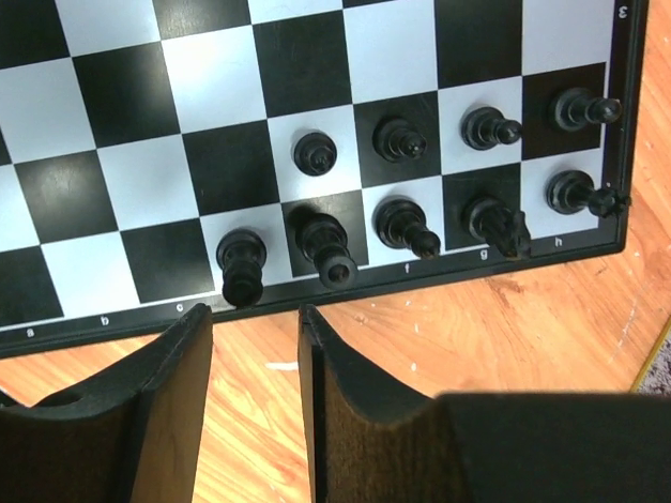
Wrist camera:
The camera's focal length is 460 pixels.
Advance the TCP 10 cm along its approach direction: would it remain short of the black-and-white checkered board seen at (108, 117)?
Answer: no
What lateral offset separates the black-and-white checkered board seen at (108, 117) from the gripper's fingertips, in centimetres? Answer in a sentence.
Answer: To line the gripper up with the black-and-white checkered board seen at (108, 117), it needs to move 5.3 cm to the left.
